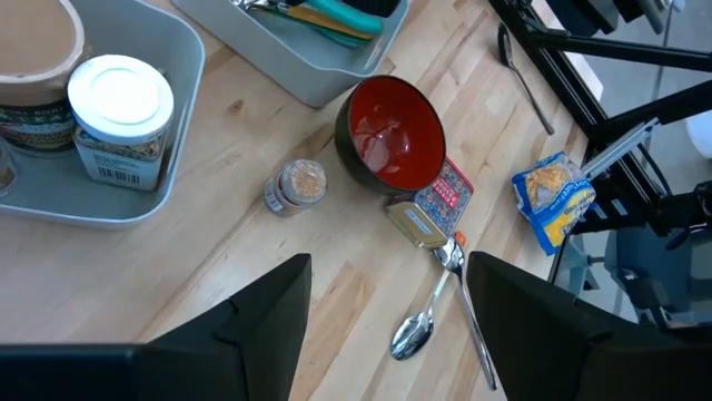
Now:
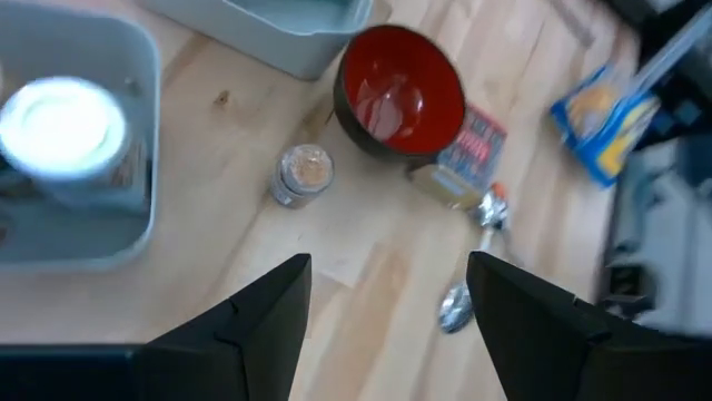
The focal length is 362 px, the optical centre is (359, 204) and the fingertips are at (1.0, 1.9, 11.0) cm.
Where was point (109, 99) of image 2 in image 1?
[164, 84]
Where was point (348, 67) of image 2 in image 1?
[354, 103]
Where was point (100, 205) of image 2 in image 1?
[116, 173]
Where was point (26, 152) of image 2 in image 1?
[84, 106]
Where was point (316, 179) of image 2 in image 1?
[311, 192]
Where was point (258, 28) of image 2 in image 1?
[284, 55]
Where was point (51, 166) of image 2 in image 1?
[103, 125]
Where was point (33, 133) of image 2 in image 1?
[97, 93]
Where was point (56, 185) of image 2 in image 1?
[91, 144]
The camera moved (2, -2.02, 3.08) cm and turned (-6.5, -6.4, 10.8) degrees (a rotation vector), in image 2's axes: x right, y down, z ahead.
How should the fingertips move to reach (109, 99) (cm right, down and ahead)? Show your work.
Same point in image 1: (164, 84)
Lens distortion: small
Corrected for the turn = (164, 84) rotated by (6.5, 6.4, -10.8) degrees = (185, 80)
Shift in x = 185 - 109 = 76 px
Pixels from centre = 185 - 359 = -174 px
Depth = (focal length * move right - pixels from centre * move ahead) / shift = (362 * 2 - (-174) * 3.08) / 76 = (724 - (-535.92)) / 76 = 1259.92 / 76 = 16.6 cm
Right of the camera = (x - centre x) * depth / focal length = (109 - 359) * 16.6 / 362 = -11.5 cm
Down from the camera = (y - centre y) * depth / focal length = (99 - 204) * 16.6 / 362 = -4.8 cm
From the fingertips = (right, down, depth) - fingertips = (-11.5, -4.8, 16.6) - (1.0, 1.9, 11.0) = (-12.5, -6.7, 5.6) cm
Between the fingers? no
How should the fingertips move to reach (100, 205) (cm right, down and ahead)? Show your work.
Same point in image 1: (116, 173)
Lens distortion: small
Corrected for the turn = (116, 173) rotated by (6.5, 6.4, -10.8) degrees = (164, 175)
Shift in x = 164 - 100 = 64 px
Pixels from centre = 164 - 359 = -195 px
Depth = (focal length * move right - pixels from centre * move ahead) / shift = (362 * 2 - (-195) * 3.08) / 64 = (724 - (-600.6)) / 64 = 1324.6 / 64 = 20.7 cm
Right of the camera ~ -15.0 cm
Down from the camera ~ 0.1 cm
From the fingertips = (right, down, depth) - fingertips = (-15.0, 0.1, 20.7) - (1.0, 1.9, 11.0) = (-16.0, -1.8, 9.7) cm
Between the fingers? no
